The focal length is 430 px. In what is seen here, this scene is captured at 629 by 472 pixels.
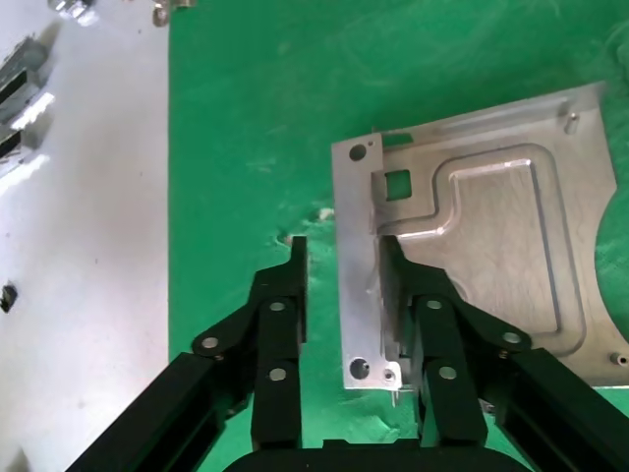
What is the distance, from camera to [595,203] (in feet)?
0.551

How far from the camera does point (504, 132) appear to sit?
7.29 inches

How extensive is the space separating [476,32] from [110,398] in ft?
1.337

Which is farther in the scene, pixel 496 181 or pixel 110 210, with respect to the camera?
pixel 110 210

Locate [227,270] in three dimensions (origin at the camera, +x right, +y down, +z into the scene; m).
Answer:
(-0.046, 0.019, 0.229)

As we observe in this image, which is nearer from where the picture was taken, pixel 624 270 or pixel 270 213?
pixel 624 270

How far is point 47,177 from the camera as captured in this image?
49.7cm

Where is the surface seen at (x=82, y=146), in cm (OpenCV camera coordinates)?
(-26.3, -10.2, 48.3)

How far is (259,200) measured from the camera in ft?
0.749

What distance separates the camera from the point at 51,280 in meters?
0.459

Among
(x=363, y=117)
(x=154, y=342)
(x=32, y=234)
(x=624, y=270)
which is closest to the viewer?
(x=624, y=270)

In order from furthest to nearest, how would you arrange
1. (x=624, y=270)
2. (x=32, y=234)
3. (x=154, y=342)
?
(x=32, y=234), (x=154, y=342), (x=624, y=270)

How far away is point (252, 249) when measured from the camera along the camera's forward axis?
0.225 meters

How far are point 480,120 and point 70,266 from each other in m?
0.432

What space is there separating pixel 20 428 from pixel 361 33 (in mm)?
492

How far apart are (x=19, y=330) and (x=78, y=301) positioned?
0.095 metres

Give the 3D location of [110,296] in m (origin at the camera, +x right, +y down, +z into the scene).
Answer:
(-0.200, 0.059, 0.418)

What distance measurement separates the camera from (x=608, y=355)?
15.8cm

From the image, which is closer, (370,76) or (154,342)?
(370,76)

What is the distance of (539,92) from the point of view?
0.597 ft

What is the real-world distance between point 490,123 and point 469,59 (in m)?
0.036

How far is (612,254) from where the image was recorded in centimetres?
16.3

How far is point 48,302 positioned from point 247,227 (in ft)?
1.128
